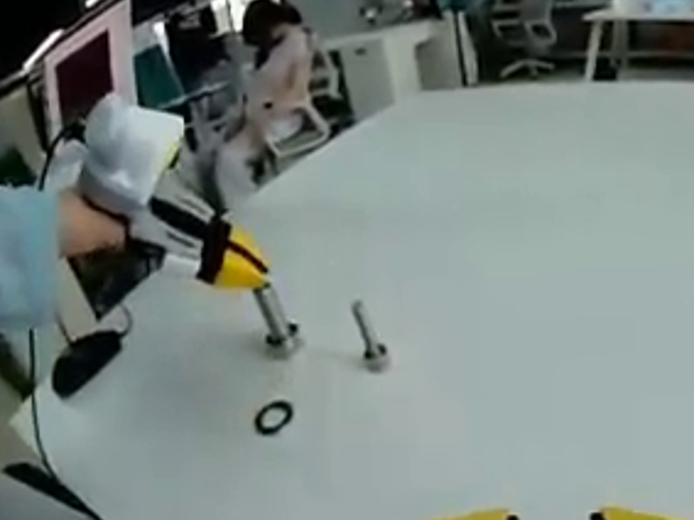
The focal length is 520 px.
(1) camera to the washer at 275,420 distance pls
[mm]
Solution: Approx. 401 mm.
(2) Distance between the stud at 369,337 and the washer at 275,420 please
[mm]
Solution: Approx. 103 mm.
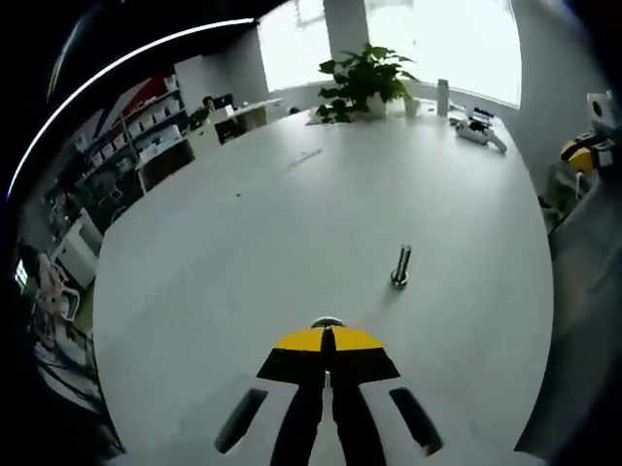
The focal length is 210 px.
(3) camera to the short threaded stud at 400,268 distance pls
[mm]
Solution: Approx. 190 mm.
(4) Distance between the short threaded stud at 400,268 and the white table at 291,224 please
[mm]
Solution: Approx. 183 mm.
